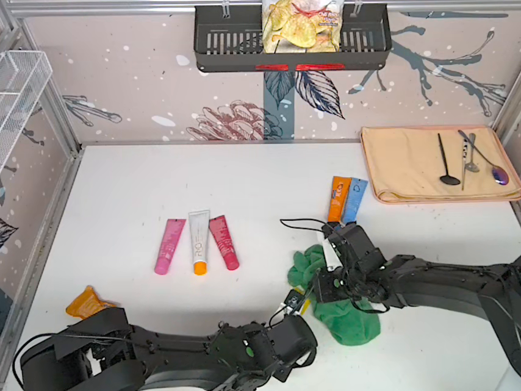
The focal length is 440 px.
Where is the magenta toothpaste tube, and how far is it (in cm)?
(175, 227), 105.5 cm
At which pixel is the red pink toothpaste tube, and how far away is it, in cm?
(218, 225), 105.1 cm
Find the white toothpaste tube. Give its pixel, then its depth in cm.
(199, 220), 105.7 cm
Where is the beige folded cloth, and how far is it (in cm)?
(404, 163), 118.3 cm
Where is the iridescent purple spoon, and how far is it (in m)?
(501, 177), 1.140 m
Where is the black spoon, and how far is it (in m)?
(449, 179), 1.143 m
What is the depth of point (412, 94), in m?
1.185
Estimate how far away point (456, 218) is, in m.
1.080
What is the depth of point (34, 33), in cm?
101.7
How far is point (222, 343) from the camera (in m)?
0.601
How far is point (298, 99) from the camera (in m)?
1.203
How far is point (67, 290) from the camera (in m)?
0.952
